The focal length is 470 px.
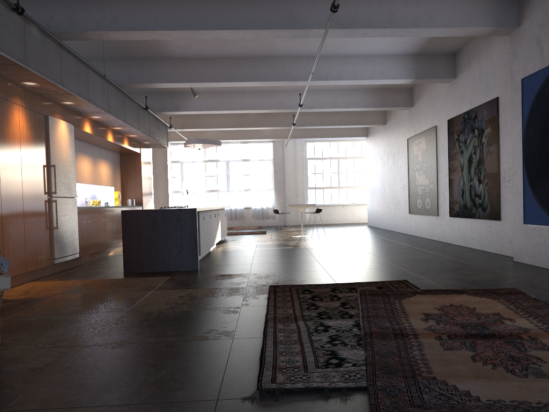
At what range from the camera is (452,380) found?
8.20 ft

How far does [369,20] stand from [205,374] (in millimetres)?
5731

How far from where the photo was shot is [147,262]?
7297 millimetres

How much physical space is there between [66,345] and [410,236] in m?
10.3

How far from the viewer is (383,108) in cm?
1284

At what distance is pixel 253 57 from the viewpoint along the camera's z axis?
9600 mm

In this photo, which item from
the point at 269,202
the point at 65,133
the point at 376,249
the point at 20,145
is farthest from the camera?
the point at 269,202

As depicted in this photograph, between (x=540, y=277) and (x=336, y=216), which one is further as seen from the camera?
(x=336, y=216)

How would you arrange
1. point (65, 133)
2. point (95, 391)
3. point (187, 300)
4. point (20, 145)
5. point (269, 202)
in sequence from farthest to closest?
1. point (269, 202)
2. point (65, 133)
3. point (20, 145)
4. point (187, 300)
5. point (95, 391)

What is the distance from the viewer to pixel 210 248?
10.4 m

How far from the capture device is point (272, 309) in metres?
4.40

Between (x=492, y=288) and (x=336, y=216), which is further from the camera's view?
(x=336, y=216)

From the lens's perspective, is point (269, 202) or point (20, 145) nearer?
point (20, 145)

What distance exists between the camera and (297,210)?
2117 cm

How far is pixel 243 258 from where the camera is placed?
870 cm

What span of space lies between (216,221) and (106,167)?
10.0 ft

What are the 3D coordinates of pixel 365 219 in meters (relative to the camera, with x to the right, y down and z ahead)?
(3.23, 0.15, 21.52)

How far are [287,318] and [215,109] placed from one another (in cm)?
946

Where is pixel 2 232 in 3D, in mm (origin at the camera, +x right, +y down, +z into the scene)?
(-3656, 195, 5939)

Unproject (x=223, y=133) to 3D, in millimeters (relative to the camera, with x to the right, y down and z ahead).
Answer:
(-2736, -3157, 18167)

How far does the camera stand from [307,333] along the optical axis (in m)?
3.55

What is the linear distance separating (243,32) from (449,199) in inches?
233

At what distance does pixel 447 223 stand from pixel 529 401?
8.66 metres
